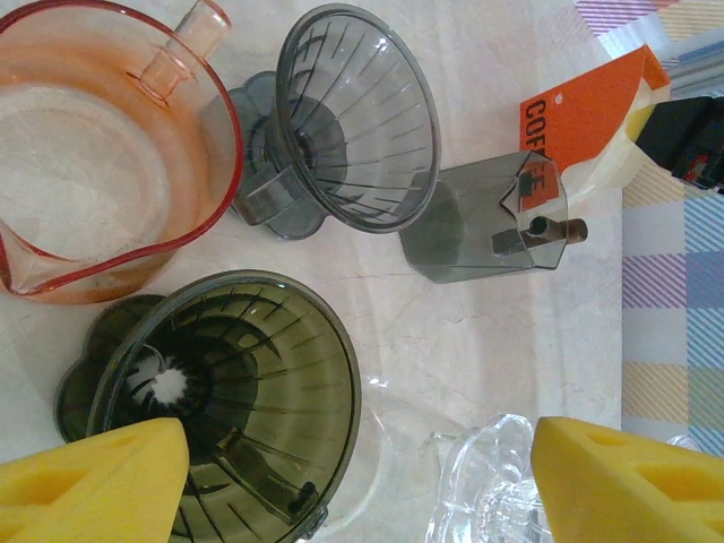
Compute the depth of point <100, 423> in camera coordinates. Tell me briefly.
12.6 centimetres or so.
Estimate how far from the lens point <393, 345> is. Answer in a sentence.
Its depth is about 33.1 centimetres.
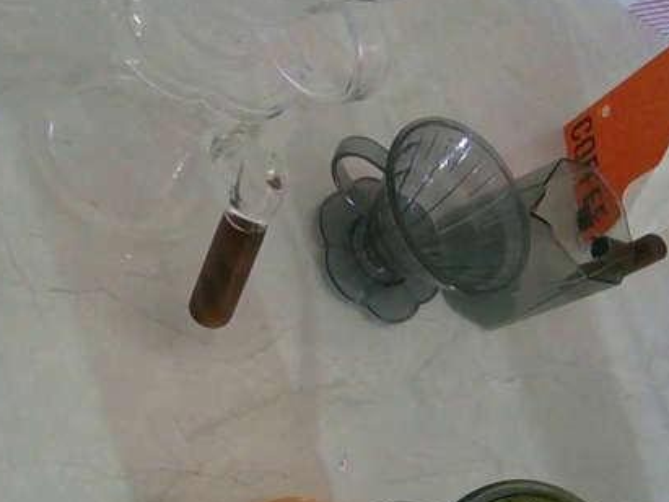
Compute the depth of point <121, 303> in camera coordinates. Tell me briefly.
31.4 centimetres or so.
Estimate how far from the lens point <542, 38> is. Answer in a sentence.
Its depth is about 64.3 centimetres.
